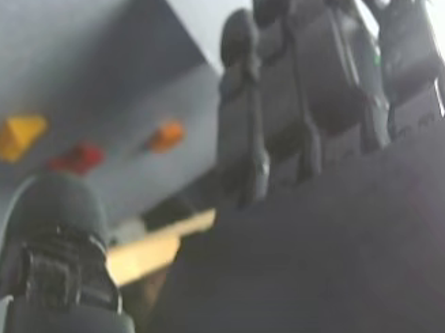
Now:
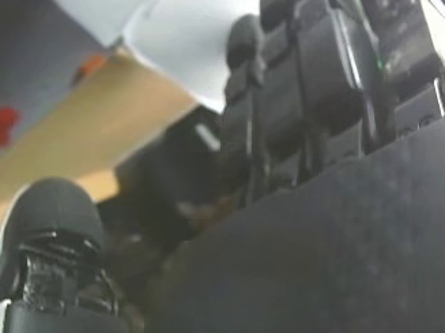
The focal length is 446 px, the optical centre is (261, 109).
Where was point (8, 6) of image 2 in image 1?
[149, 79]
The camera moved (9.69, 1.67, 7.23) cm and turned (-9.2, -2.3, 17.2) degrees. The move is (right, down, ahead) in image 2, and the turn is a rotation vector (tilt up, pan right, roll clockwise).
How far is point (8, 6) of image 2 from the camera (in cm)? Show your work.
Match in image 1: (149, 79)
Lens distortion: small
Corrected for the turn = (149, 79) rotated by (9.2, 2.3, -17.2) degrees = (151, 40)
Parallax in x = 151 - 8 = 143 px
Pixels from centre = 151 - 261 = -110 px
Depth = (focal length * move right - pixels from centre * move ahead) / parallax = (446 * 9.69 - (-110) * 7.23) / 143 = (4321.74 - (-795.3)) / 143 = 5117.04 / 143 = 35.8 cm
